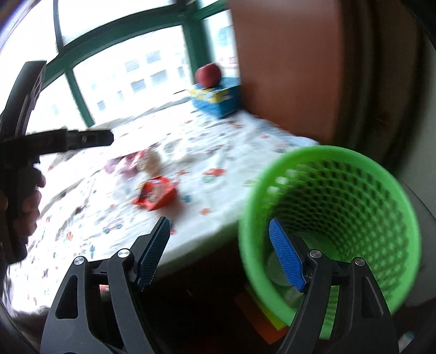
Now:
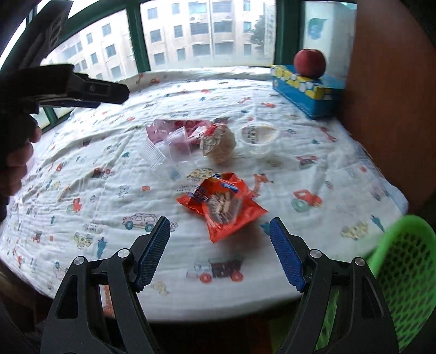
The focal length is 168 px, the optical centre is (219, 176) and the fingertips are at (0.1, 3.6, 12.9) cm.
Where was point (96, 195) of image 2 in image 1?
[82, 223]
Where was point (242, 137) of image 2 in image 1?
[164, 152]
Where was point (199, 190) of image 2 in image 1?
[142, 192]
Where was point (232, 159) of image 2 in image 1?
[162, 169]
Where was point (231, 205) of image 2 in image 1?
[158, 192]
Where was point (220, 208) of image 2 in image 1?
[152, 196]
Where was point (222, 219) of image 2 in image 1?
[154, 201]
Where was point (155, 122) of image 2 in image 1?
[107, 162]
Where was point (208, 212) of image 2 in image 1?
[147, 201]
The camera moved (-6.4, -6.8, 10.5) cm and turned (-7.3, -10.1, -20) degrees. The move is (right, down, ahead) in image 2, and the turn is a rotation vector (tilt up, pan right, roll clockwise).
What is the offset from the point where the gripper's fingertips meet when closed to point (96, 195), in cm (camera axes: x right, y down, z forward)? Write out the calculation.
Match in image 1: (82, 223)
Lens distortion: too large to triangulate
Depth by eye ~ 22.9 cm
Right of the camera ~ -21.1 cm
Down from the camera ~ 3.4 cm
From the fingertips = (right, down, depth) - fingertips = (-21.1, 3.4, 22.9) - (0.1, 3.6, 12.9) = (-21.2, -0.2, 10.0) cm
Between the fingers? no
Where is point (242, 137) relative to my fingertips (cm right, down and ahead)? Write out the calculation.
Match in image 1: (164, 152)
Lens distortion: too large to triangulate
Depth by eye ~ 25.6 cm
Right of the camera = (x - centre x) * depth / focal length = (242 - 219) * 25.6 / 168 = 3.5 cm
Down from the camera = (y - centre y) * depth / focal length = (137 - 176) * 25.6 / 168 = -5.9 cm
From the fingertips = (right, down, depth) - fingertips = (3.5, -5.9, 25.6) - (0.1, 3.6, 12.9) = (3.4, -9.5, 12.7) cm
Between the fingers? no
